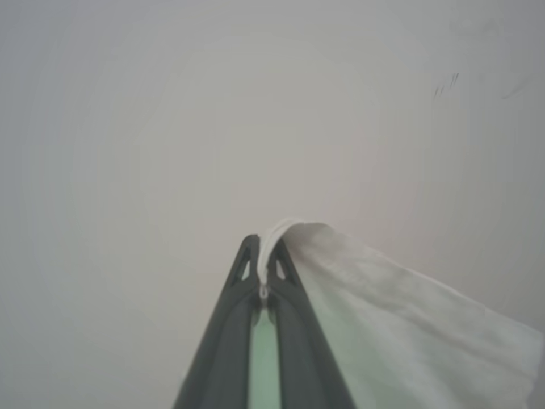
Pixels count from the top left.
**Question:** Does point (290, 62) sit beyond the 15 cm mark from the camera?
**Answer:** Yes

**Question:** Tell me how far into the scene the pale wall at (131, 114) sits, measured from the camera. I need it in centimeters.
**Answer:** The pale wall at (131, 114) sits about 32.9 cm away.

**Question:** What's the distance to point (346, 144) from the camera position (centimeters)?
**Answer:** I'd say 35.3 cm.

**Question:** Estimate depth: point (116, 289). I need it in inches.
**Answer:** Maybe 14.4 in.

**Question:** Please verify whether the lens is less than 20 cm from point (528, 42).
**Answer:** No

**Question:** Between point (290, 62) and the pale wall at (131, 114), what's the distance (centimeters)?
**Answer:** My estimate is 20.6 cm.

